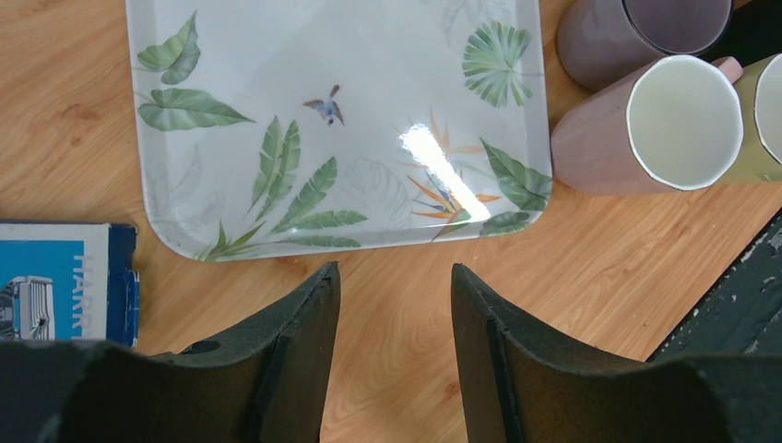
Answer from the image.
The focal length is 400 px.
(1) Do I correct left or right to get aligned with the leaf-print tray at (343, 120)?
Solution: Hmm, left.
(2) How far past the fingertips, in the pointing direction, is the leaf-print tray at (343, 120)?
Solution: The leaf-print tray at (343, 120) is 17.7 cm ahead.
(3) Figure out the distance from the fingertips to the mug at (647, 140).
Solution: Around 23.2 cm, I'd say.
